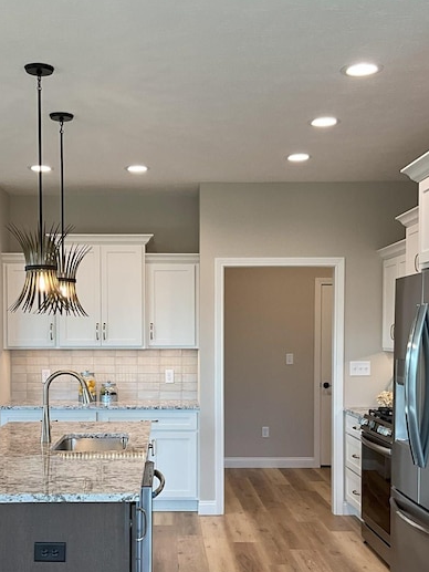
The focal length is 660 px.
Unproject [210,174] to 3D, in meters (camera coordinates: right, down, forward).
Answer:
(-0.04, -0.86, 5.27)

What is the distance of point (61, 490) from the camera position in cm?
230

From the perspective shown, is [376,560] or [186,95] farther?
[376,560]

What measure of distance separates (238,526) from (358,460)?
3.53 ft

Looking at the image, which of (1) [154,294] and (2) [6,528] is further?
(1) [154,294]

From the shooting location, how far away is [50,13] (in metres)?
2.63

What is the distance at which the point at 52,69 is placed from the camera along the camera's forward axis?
10.3 ft

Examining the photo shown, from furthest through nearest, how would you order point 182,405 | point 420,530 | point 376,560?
point 182,405 > point 376,560 > point 420,530

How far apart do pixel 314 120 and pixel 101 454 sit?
2279mm

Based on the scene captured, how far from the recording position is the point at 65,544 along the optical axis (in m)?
2.37

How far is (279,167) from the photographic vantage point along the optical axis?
5.09m

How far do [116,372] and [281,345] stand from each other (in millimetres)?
2212

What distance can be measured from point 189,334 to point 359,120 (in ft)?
7.98

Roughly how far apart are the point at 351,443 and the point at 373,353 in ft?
2.55

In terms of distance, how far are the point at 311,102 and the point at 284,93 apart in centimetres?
21

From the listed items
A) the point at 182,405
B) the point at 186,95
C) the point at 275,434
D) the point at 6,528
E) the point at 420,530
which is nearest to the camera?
the point at 6,528

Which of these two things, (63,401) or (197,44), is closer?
(197,44)

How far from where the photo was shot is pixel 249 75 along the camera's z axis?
10.9 feet

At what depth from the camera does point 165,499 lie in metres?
5.40

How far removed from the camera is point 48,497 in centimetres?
223

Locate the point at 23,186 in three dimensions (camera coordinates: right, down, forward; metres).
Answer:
(-1.61, -0.83, 5.59)

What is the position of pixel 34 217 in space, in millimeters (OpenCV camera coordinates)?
(-1597, -604, 5881)

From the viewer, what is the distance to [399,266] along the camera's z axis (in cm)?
518
